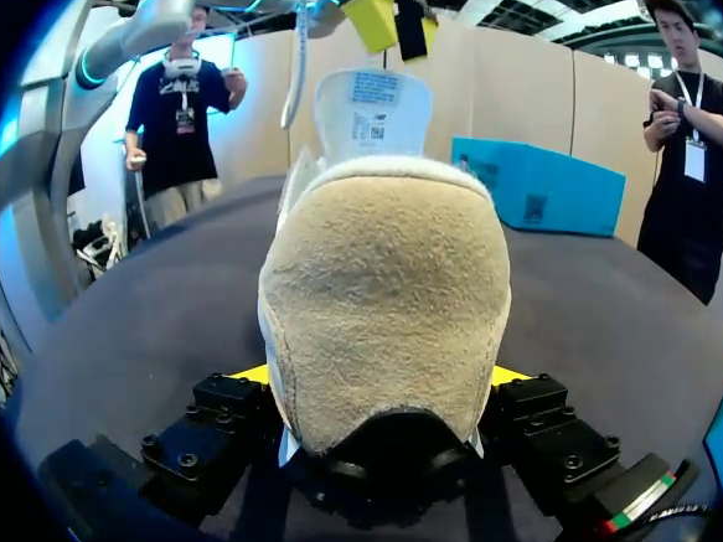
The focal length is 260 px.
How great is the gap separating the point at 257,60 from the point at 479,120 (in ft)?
5.653

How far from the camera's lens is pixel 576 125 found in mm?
1199

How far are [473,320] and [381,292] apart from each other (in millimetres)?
24

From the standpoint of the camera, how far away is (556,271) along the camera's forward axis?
248 mm

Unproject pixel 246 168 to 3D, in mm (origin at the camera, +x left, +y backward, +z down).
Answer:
(935, -1830, -812)

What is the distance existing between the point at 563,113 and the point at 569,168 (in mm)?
1730

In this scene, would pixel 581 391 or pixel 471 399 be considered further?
pixel 581 391

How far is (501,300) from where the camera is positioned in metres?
0.061

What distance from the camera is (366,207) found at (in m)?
0.052

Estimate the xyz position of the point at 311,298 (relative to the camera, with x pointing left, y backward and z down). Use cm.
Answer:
(1.2, -6.0, 0.6)

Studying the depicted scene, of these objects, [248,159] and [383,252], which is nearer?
[383,252]

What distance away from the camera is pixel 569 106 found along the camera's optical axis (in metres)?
1.153

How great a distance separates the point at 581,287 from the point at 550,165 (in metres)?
0.216

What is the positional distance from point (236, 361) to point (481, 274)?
156mm

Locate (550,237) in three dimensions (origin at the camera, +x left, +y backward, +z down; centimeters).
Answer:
(-30.7, -34.4, -5.5)

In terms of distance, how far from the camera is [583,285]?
0.217 metres

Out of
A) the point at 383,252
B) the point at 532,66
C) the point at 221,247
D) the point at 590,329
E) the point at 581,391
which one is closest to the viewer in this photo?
the point at 383,252

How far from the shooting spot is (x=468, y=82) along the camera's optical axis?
1.348 metres

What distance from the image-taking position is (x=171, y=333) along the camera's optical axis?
16.8cm

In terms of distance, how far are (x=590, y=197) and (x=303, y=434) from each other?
0.544 meters

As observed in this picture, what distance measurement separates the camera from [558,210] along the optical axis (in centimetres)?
34.6

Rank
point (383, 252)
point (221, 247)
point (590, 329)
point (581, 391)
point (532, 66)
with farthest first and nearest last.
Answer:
point (532, 66) > point (221, 247) > point (590, 329) > point (581, 391) > point (383, 252)
